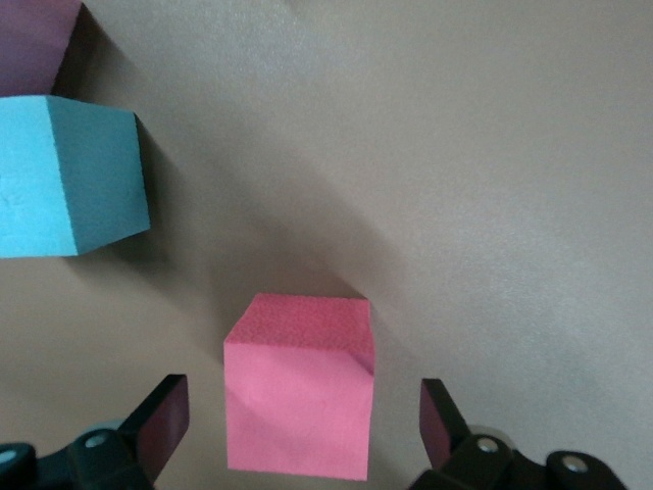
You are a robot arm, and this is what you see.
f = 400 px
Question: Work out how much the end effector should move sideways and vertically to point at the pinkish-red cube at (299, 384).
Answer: Left: 2 millimeters and up: 10 millimeters

